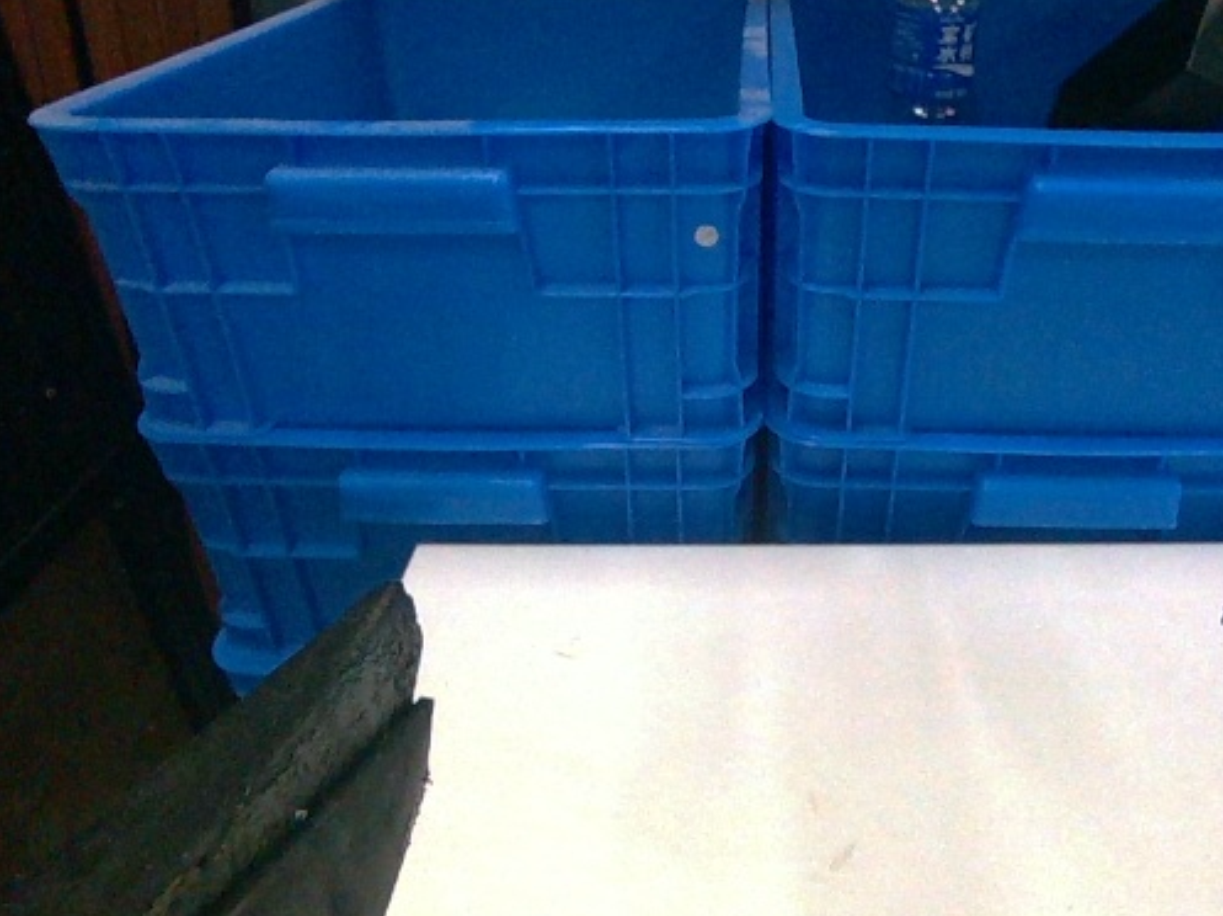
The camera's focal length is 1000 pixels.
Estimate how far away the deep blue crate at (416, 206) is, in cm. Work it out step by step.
Actual size ≈ 29.6 cm
Edges: (78, 201), (760, 213)
Size in pixels = √((760 − 78)² + (213 − 201)²) = 682 px
Depth = focal length × actual size ÷ size in pixels = 1000 × 29.6 ÷ 682 = 43.4 cm
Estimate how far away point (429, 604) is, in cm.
46.5
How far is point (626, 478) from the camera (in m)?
0.50
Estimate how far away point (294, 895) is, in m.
0.08
